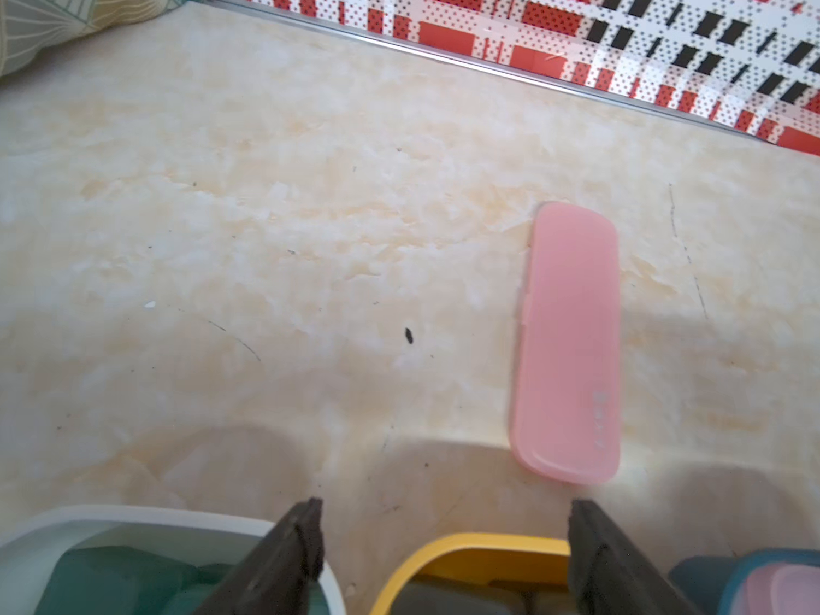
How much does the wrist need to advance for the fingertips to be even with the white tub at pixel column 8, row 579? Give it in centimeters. Approx. 2.7 centimeters.
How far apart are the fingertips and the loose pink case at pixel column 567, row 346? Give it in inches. About 8.2 inches.
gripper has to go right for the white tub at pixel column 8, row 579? no
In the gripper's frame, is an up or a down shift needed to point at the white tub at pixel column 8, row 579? Down.
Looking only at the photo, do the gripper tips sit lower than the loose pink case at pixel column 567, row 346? Yes.
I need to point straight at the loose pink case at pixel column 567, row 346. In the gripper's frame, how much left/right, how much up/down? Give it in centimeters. Right: 9.5 centimeters, then down: 5.8 centimeters.
